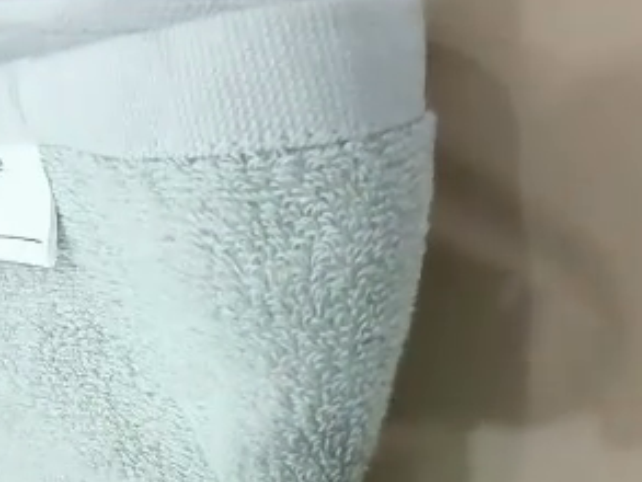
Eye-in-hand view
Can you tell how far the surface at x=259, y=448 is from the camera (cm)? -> That's 12.4 cm.
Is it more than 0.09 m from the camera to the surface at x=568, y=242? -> Yes
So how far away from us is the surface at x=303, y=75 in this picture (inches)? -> 4.5 in from the camera.
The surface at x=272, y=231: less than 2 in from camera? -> No
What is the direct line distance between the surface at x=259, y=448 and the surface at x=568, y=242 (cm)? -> About 6.7 cm apart.
